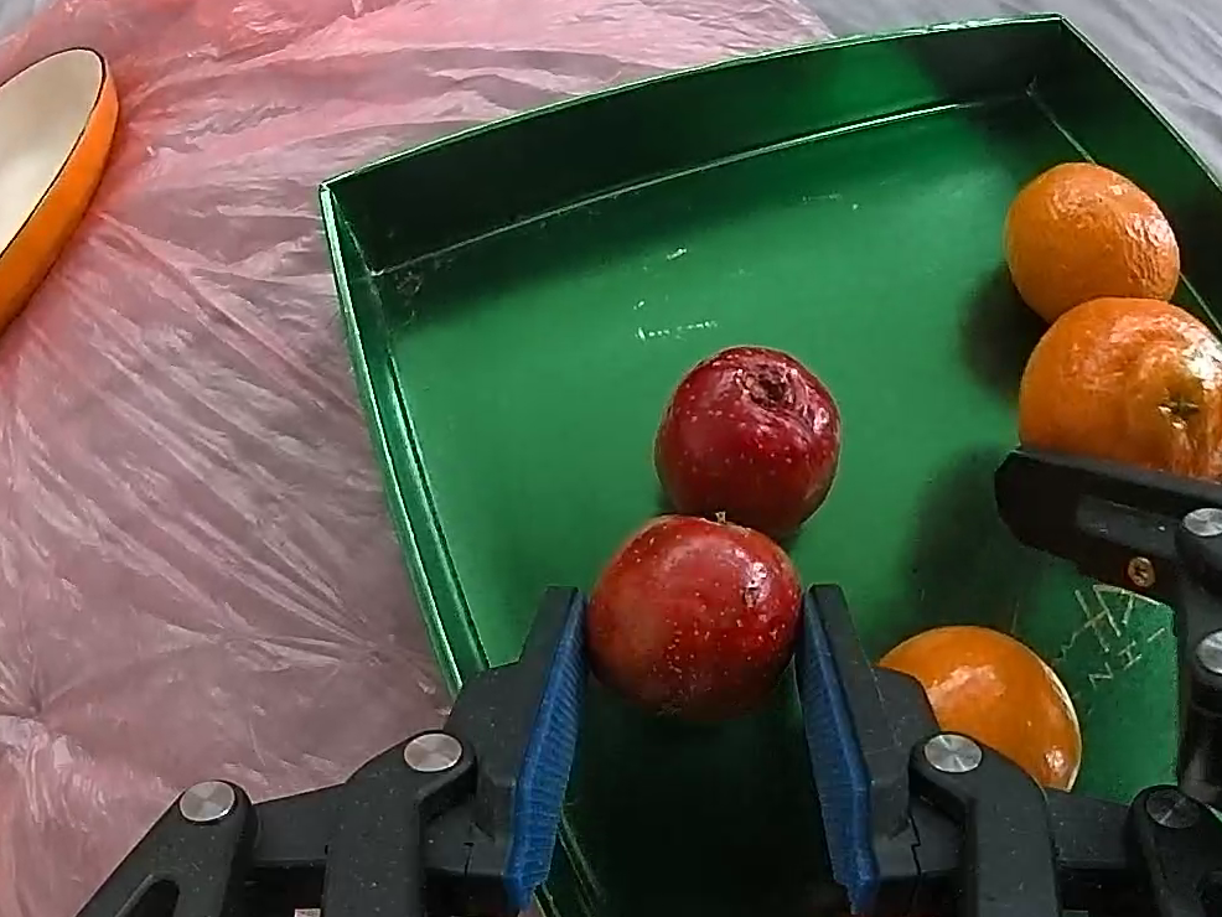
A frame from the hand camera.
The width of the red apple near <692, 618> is 1.2in.
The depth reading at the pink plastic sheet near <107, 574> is 5.4in.
